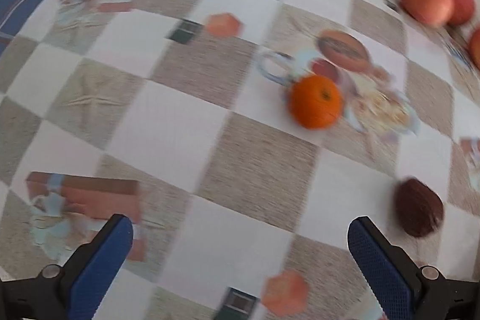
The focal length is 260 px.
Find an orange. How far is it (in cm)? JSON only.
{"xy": [314, 99], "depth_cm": 15.4}
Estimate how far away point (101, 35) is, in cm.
18.9
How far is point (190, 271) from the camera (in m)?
0.137
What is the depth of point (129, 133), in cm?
16.3
